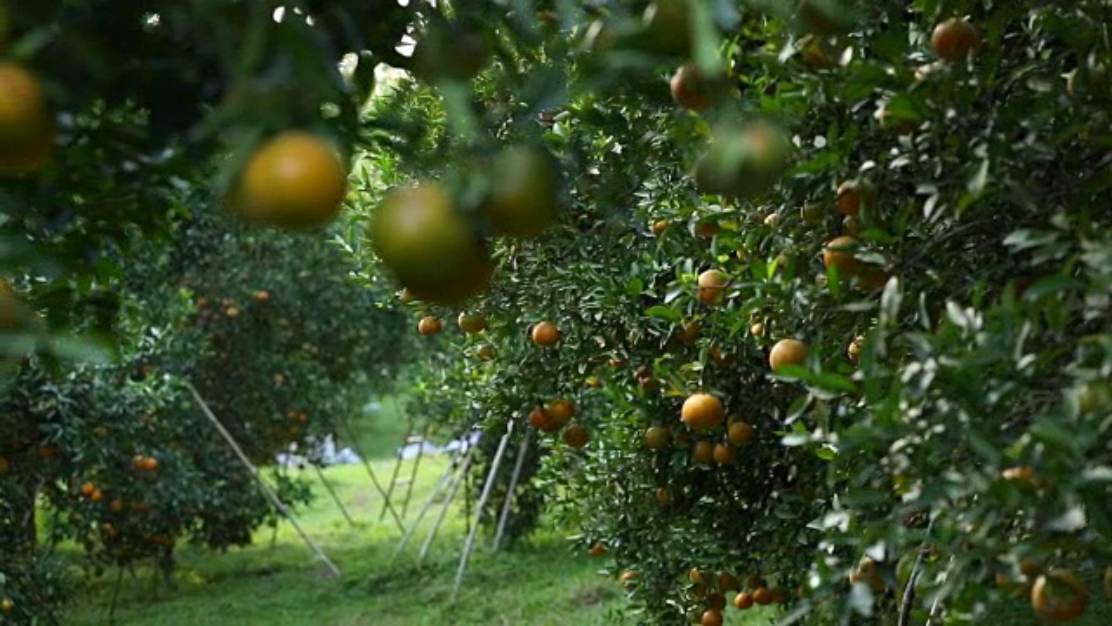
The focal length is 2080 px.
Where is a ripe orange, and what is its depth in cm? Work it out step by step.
Location: (430, 246)
Edges: (386, 195), (475, 294)
Span in the image = √((475 - 386)² + (294 - 195)²) = 133 px
True span ≈ 7.0 cm
Depth = focal length × true span / span in the image = 2080 × 7.0 / 133 = 109.5 cm
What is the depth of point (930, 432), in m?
1.18
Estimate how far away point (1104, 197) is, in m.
1.27
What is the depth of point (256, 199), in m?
1.07
